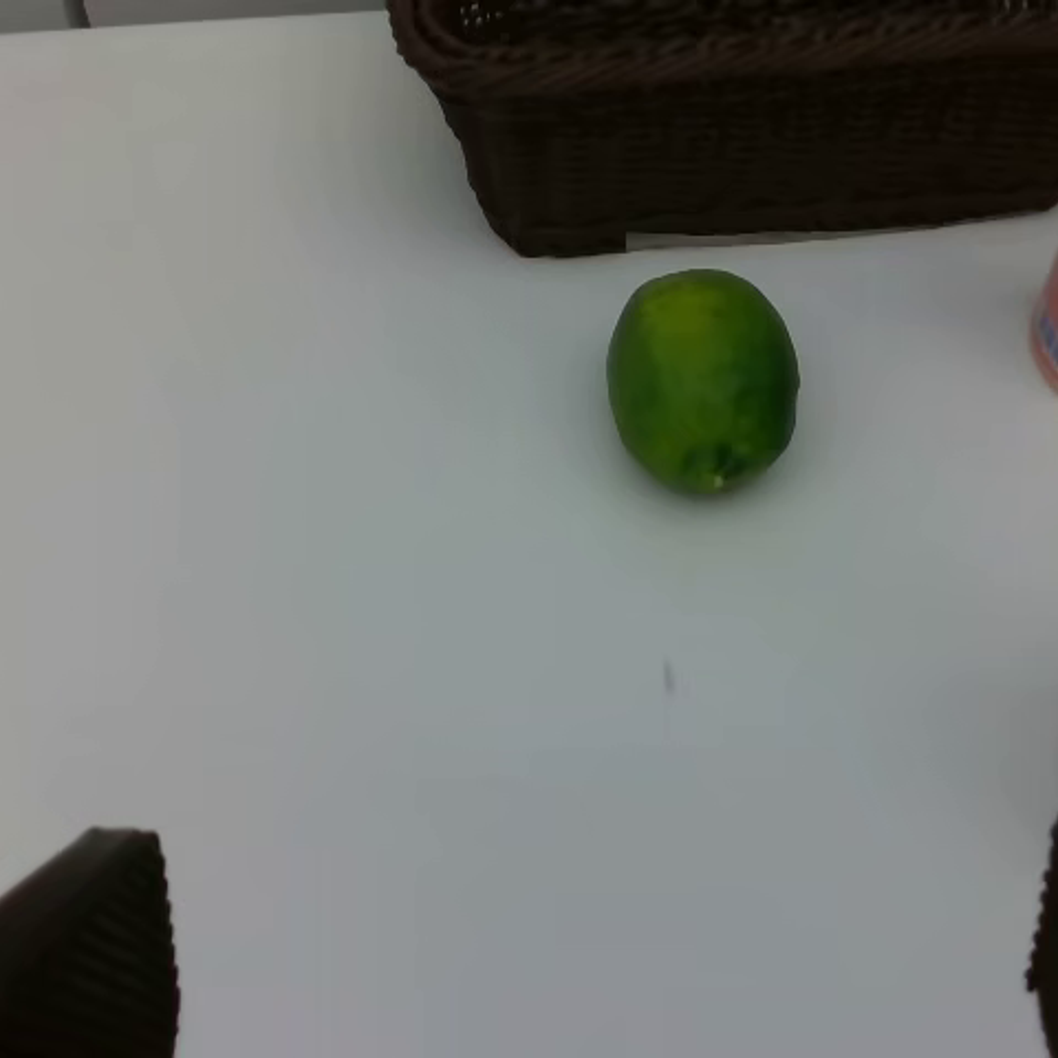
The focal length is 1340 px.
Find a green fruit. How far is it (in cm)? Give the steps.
Pixel: (704, 382)
Edge pixels: (703, 270), (703, 494)
Apparent size = 494 − 270 = 224 px
True size ≈ 7.4 cm
Distance = focal length × true size ÷ apparent size = 1340 × 7.4 ÷ 224 = 44.3 cm
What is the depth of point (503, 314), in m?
0.512
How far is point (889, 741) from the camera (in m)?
0.393
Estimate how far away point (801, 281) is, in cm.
52.0
